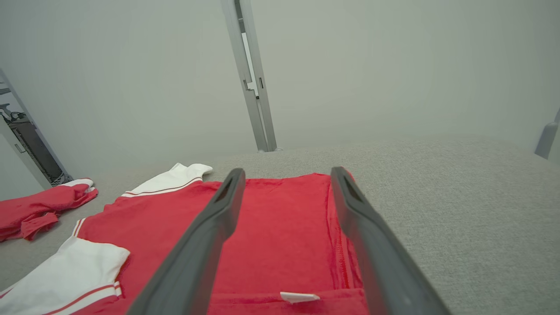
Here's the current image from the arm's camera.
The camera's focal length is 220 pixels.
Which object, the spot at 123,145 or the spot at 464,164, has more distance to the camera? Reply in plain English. Farther: the spot at 123,145
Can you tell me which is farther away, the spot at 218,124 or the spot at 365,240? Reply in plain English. The spot at 218,124 is more distant.
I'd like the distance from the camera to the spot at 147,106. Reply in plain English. 815 mm, roughly.
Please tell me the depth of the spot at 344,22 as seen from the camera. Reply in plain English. The spot at 344,22 sits about 620 mm away.
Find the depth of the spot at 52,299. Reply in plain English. It's about 227 mm away.
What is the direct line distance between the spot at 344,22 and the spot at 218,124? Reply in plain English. Estimated: 533 mm.
